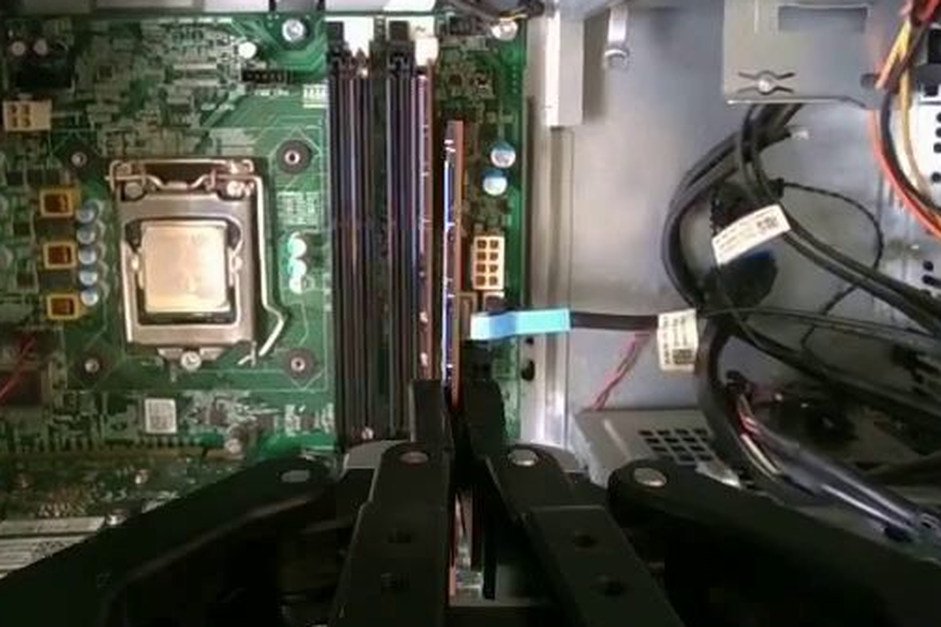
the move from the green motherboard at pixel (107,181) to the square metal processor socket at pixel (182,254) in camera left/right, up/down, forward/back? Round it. Right: 3 centimeters / down: 3 centimeters / back: 0 centimeters.
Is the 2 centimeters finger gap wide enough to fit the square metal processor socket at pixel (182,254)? No.
